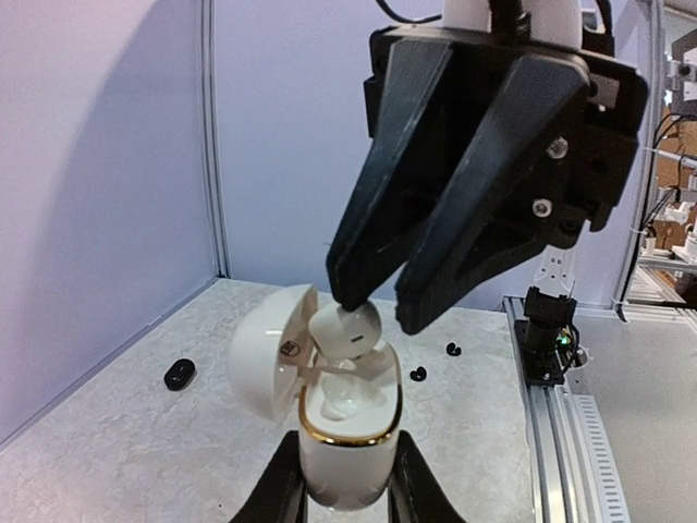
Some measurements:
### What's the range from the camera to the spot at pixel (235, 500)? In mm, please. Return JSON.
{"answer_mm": 353}

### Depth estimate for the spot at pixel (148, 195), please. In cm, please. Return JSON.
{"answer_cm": 69.9}

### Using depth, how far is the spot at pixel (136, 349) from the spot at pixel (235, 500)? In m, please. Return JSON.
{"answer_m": 0.396}

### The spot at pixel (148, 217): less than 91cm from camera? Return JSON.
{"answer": true}

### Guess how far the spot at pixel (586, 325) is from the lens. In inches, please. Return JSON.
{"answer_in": 26.6}

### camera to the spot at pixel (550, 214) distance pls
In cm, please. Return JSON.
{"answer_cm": 10.4}

